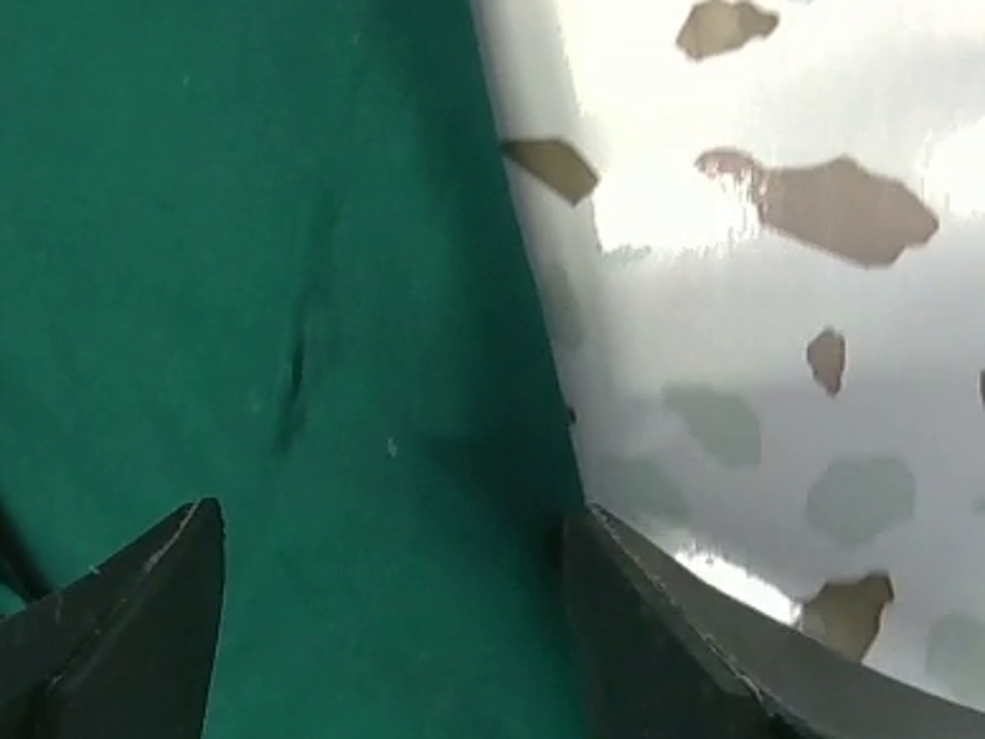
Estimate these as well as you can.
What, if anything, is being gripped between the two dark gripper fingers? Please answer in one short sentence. The fingers are apart and nothing is gripped between them.
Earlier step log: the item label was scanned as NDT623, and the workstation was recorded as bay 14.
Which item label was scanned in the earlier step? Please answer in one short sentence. The scanned item label was NDT623.
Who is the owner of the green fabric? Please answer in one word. Unknown
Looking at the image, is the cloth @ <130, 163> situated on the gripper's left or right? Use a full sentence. In this image, the cloth @ <130, 163> sits on the gripper's left.
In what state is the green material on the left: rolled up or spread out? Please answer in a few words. Spread out, slightly creased
